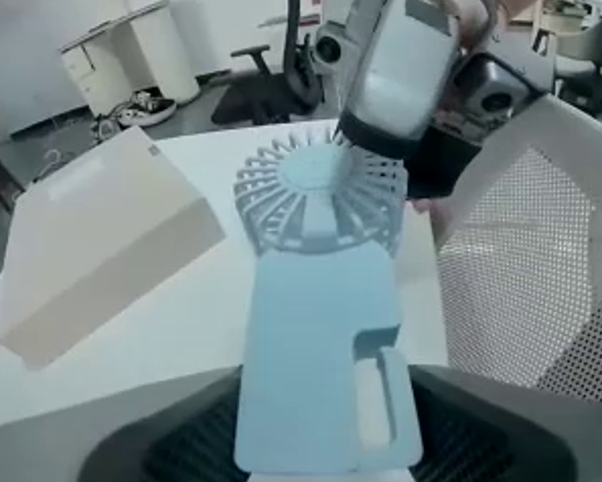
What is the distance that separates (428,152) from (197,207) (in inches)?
8.19

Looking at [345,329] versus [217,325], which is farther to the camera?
[217,325]

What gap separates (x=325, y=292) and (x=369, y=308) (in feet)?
0.052

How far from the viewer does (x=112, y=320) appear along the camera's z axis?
27.2cm

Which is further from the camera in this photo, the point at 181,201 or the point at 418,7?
the point at 181,201

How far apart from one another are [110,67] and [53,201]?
249.4 cm

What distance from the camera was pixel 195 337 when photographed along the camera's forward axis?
246 millimetres

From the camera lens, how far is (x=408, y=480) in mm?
148

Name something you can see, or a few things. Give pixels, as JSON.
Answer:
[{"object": "fan", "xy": [319, 171]}]

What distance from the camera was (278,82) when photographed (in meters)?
1.393

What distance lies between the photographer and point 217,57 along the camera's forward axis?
2197 millimetres

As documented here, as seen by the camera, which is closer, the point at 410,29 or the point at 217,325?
the point at 410,29

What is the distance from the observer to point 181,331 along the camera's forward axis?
253 millimetres

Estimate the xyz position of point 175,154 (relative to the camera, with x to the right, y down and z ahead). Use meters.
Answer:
(-0.213, -0.142, 0.483)

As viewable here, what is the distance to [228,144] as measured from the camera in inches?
18.15

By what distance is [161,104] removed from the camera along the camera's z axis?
6.602ft

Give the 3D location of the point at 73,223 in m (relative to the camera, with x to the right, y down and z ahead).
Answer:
(-0.253, -0.015, 0.300)

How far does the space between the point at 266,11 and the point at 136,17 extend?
3.005 feet
